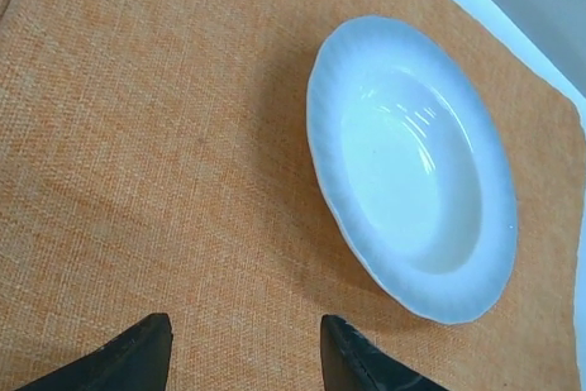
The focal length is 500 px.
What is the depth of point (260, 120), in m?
0.26
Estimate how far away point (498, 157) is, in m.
0.33
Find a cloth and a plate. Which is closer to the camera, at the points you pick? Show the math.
Cloth: at (109, 170), depth: about 20.5 cm
Plate: at (413, 170), depth: about 32.1 cm
Comparison: 20.5 < 32.1
Closer: cloth
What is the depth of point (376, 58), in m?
0.28
